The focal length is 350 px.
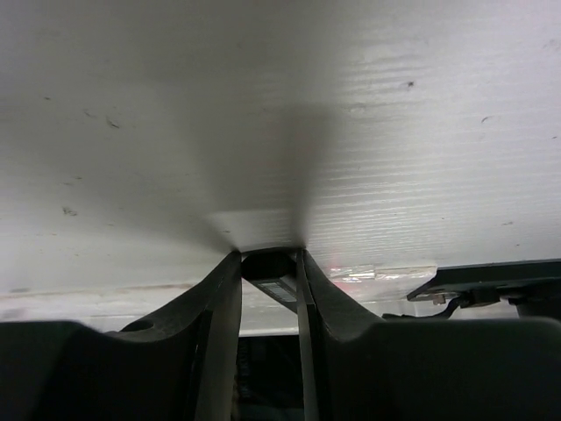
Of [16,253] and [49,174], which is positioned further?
[16,253]

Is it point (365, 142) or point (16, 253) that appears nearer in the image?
point (365, 142)

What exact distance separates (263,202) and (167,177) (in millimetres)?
28

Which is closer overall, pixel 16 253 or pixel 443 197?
pixel 443 197

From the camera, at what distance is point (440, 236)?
144 mm

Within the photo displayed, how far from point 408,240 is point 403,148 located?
79mm

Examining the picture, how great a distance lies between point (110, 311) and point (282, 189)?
0.277m

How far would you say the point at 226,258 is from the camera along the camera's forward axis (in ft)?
0.429

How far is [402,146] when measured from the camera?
0.247ft

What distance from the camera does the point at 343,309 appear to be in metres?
0.083

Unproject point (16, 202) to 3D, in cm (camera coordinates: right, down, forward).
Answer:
(-7.0, -0.3, 9.0)

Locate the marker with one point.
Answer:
[272,267]

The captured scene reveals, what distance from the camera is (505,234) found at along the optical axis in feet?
0.485

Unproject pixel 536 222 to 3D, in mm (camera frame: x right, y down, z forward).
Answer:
(100, 4, 135)

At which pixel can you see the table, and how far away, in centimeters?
(280, 105), 6.1 centimeters

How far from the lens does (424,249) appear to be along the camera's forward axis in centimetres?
16.1

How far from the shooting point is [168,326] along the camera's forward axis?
2.77 inches

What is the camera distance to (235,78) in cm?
5.5
